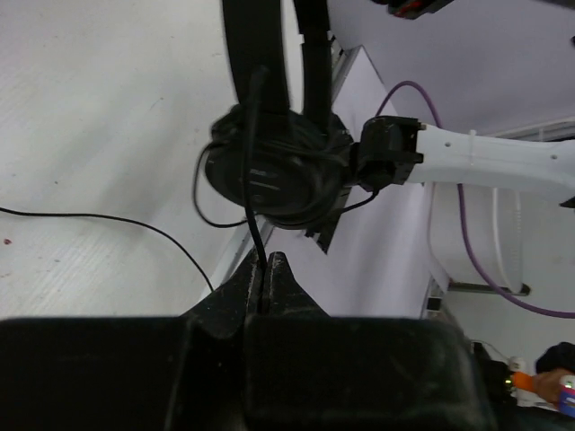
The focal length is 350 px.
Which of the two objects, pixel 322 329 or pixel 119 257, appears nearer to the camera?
pixel 322 329

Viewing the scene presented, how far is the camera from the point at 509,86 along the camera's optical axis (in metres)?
0.63

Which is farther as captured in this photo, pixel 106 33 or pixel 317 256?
pixel 317 256

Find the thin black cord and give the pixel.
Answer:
(248, 193)

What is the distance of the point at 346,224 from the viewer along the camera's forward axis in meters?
0.59

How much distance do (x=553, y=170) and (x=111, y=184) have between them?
48.4 centimetres

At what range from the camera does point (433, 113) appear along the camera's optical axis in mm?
702

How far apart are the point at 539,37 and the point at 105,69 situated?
63.1 cm

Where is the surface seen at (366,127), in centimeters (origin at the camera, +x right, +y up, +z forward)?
(11.1, 11.9, 46.0)

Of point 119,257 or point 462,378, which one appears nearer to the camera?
point 462,378

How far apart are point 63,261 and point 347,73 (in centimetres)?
54.2

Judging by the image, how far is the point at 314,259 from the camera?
1.697 ft

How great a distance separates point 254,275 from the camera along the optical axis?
11.2 centimetres

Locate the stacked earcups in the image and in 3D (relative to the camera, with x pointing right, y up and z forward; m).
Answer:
(274, 166), at (-0.003, 0.027, 0.186)

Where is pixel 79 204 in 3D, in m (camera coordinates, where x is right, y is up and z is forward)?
(-0.169, 0.012, 0.294)

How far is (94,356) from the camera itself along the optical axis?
32mm

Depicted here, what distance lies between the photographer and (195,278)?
37.0 centimetres

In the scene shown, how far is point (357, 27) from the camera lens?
0.64m

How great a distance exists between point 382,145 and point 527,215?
2.41m
